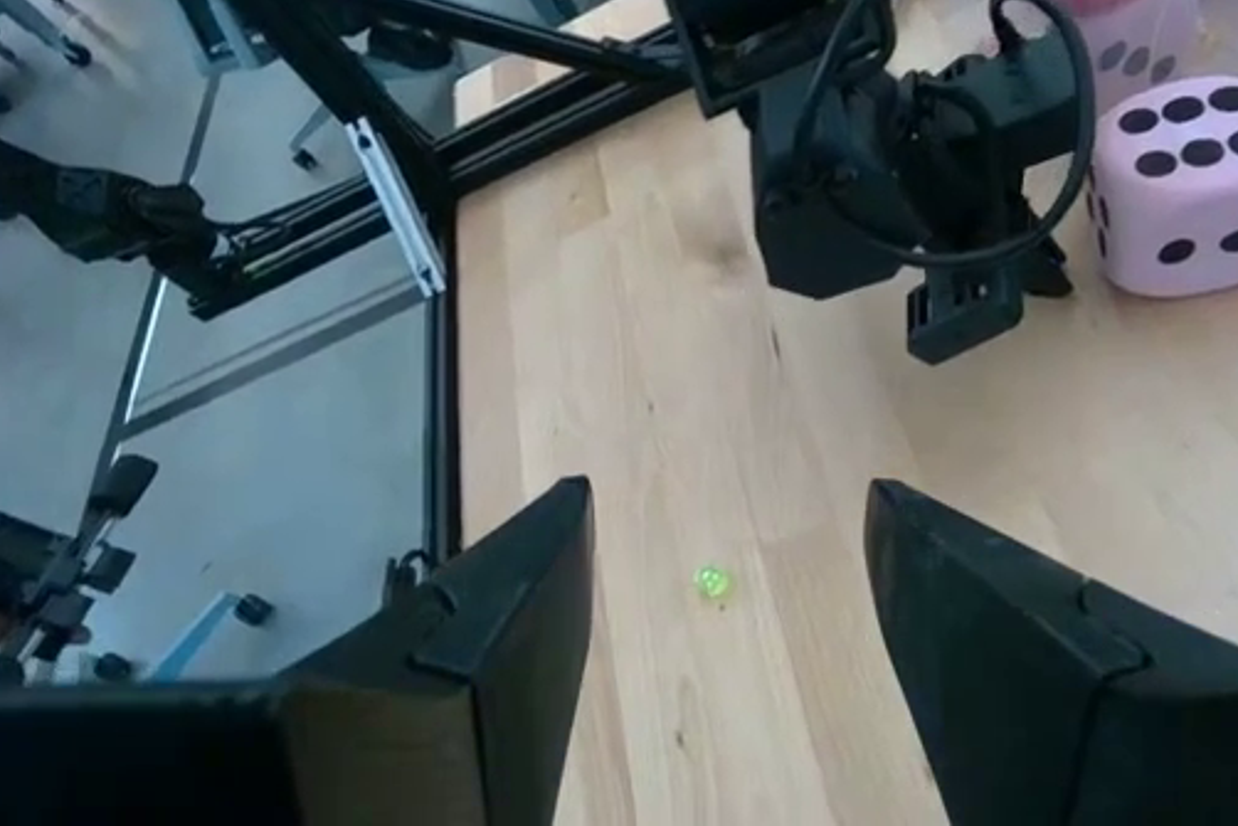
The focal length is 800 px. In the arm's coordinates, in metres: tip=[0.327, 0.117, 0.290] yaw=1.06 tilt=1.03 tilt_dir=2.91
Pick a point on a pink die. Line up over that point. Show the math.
Pink die: at (1197, 198)
Going straight down, the gripper lands at: (986, 794)
Offset right in the picture ~ 0.148 m
Offset up in the picture ~ 0.223 m
Picture right, in the arm's axes = (cos(yaw), sin(yaw)) = (cos(1.06), sin(1.06)) = (0.489, 0.872)
Picture up, in the arm's axes = (-sin(yaw), cos(yaw)) = (-0.872, 0.489)
Move = offset right * picture right + offset up * picture up = 0.148 * (0.489, 0.872) + 0.223 * (-0.872, 0.489) = (-0.122, 0.238) m
Target = tip + move = (0.327, 0.117) + (-0.122, 0.238) = (0.205, 0.355) m
Distance to move = sqrt((-0.122)**2 + 0.238**2) = 0.267 m
Lined up already (within 0.02 m)? 0.267 >= 0.02, so no
